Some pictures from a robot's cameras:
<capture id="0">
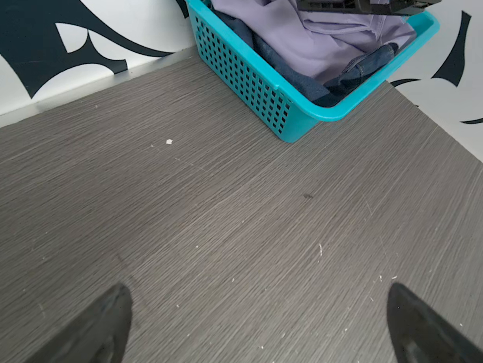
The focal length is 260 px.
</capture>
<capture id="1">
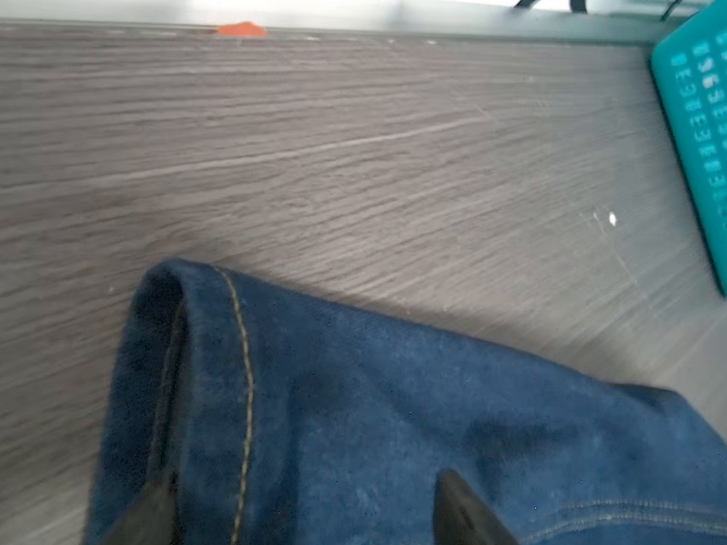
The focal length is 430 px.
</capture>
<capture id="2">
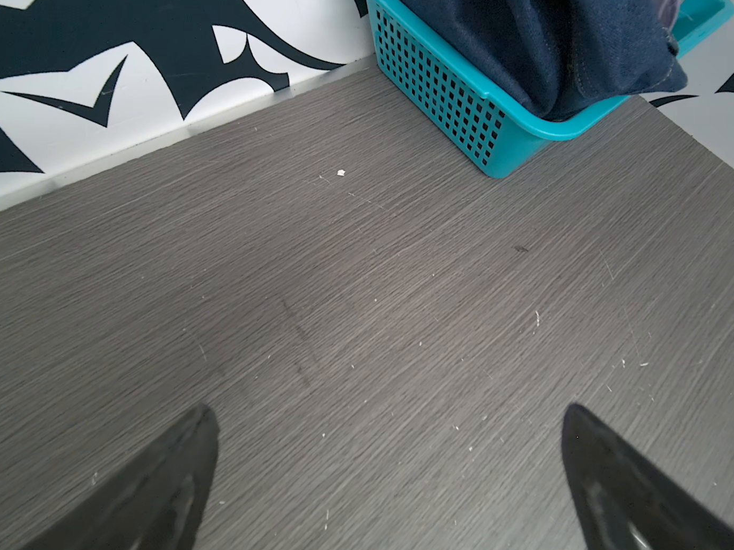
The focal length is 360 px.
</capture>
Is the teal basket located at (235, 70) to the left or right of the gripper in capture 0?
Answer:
Left.
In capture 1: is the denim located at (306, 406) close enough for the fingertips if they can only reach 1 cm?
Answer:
No.
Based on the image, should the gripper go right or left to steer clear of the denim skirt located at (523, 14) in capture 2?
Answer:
Left.
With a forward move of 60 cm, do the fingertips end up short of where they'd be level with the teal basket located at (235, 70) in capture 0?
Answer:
No.
